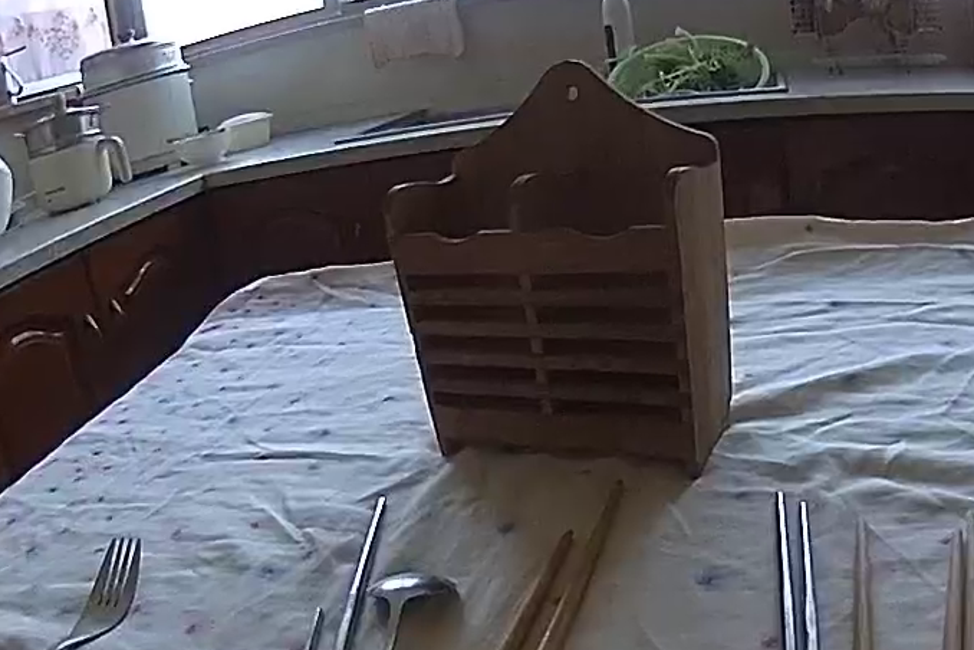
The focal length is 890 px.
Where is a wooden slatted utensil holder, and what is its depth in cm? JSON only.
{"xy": [565, 268], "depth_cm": 38.5}
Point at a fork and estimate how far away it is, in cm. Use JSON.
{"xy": [117, 578], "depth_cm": 36.2}
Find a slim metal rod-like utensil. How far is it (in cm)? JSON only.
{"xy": [356, 591], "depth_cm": 34.7}
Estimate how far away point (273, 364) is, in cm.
62.1
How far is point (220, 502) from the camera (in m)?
0.43
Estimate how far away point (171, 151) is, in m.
1.70
